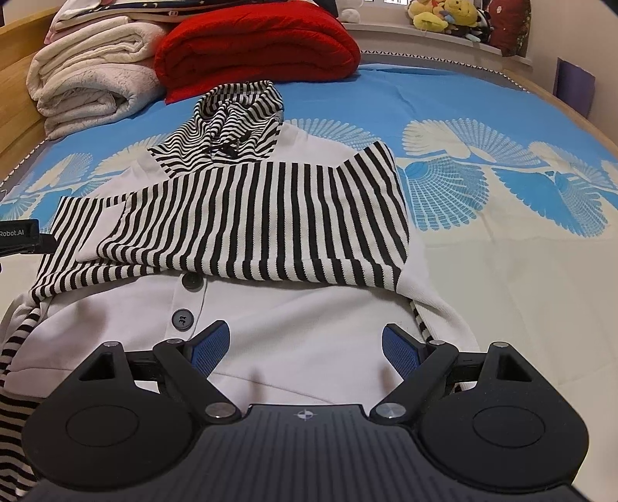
Let me know the depth of the small white hooded cardigan at [293, 324]. I need it in centimetres. approximately 23.3 cm
What depth would a depth sensor at the camera report for the surface at [392, 414]? I need it in centimetres. approximately 5.5 cm
distance camera the surface at [306, 96]
I need it in centimetres. approximately 62.4 cm
Am I right that the surface at [476, 113] is closer to the camera than the surface at [373, 50], or not? yep
